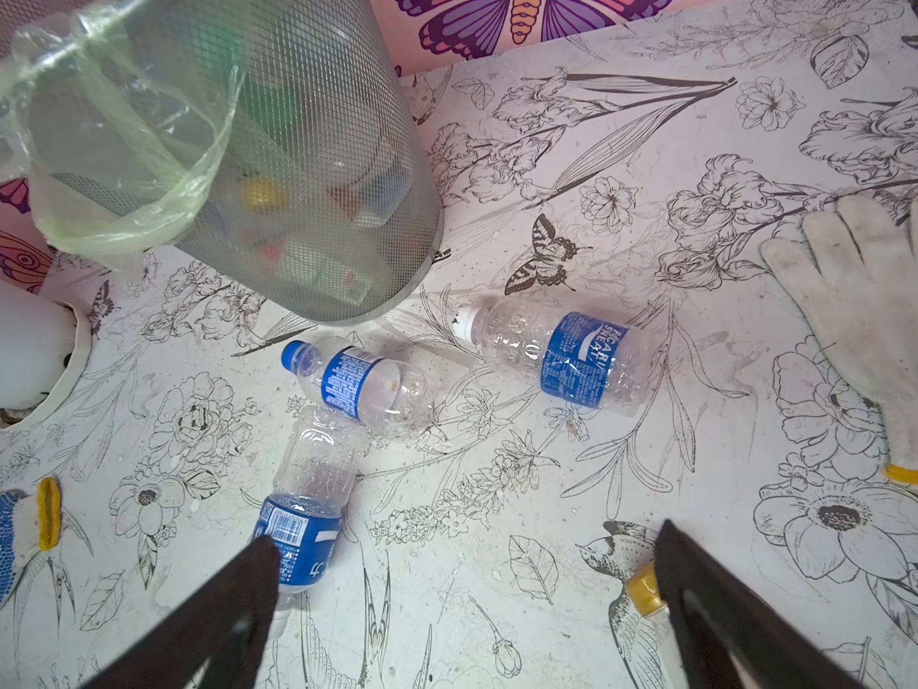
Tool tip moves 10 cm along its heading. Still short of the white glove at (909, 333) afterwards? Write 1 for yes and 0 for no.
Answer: 1
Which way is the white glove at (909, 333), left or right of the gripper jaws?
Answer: right
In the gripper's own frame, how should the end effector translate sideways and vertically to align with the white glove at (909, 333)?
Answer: right: 31.9 cm, then down: 3.5 cm
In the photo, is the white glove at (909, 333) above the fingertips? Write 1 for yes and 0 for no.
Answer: 1
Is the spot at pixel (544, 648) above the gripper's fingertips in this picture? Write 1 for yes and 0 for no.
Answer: 0
